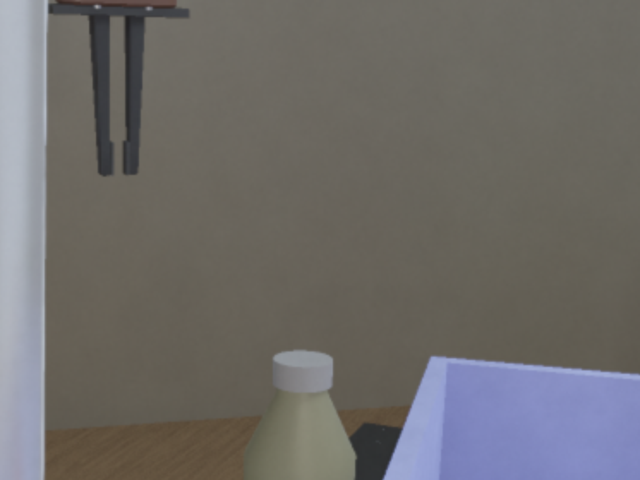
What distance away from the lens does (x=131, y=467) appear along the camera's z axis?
104.20 inches

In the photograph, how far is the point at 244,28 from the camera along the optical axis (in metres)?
2.869

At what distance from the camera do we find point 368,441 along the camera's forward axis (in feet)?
2.931

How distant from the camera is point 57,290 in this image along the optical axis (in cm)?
283.1
